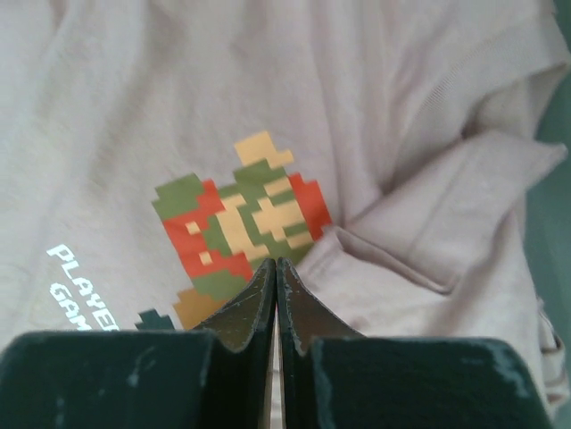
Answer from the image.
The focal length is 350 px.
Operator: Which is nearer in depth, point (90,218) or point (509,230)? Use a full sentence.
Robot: Of point (509,230) and point (90,218), the one nearer the lens is point (509,230).
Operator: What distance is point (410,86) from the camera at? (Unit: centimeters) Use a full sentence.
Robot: In camera coordinates, point (410,86) has a depth of 16.7 cm.
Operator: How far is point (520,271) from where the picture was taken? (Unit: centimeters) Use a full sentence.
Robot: The estimated depth of point (520,271) from the camera is 16.4 cm.
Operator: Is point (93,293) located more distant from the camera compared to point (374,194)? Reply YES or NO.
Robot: YES
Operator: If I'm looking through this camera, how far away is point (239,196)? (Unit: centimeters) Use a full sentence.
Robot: In camera coordinates, point (239,196) has a depth of 20.2 cm.
